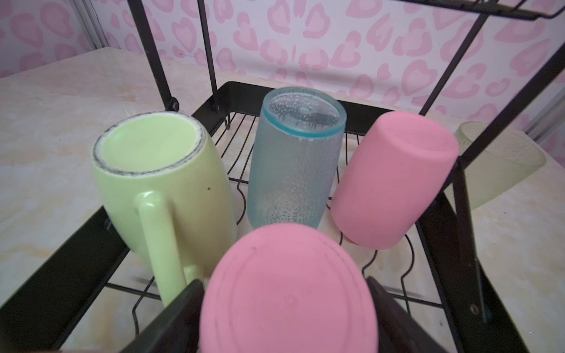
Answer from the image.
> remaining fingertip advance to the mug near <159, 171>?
2.8 centimetres
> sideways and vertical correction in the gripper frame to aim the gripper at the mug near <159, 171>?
Left 5.9 centimetres / up 4.6 centimetres
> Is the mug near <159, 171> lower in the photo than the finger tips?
No
